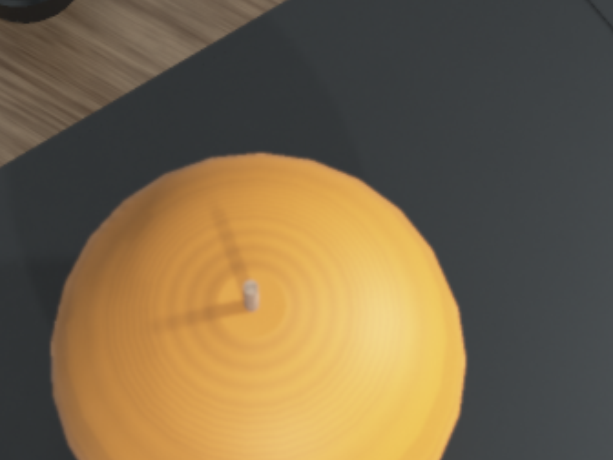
> How far back from the lens is the surface at (320,389)? Round it.
It's roughly 0.20 m from the lens.
> What distance separates the surface at (515,146) from the camera? Round it.
0.30 m or so.
> between the surface at (10,6) and the surface at (425,305) which is further from camera
The surface at (10,6) is the farther one.
> Give me the range from the camera to the surface at (564,146). Round it.
About 0.30 m from the camera.
> Distance of the surface at (187,362) relative to the surface at (10,6)? Round it.
Roughly 0.82 m in a straight line.
> distance from camera to the surface at (2,145)? Round it.
Around 0.96 m.
